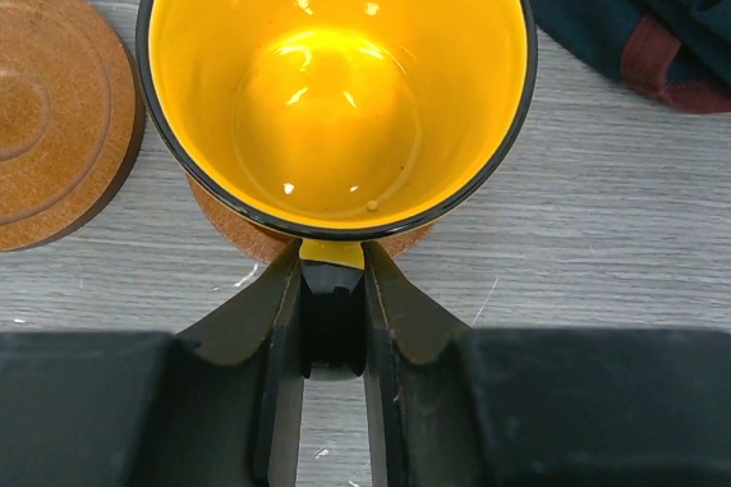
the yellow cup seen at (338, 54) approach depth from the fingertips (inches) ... 1.9
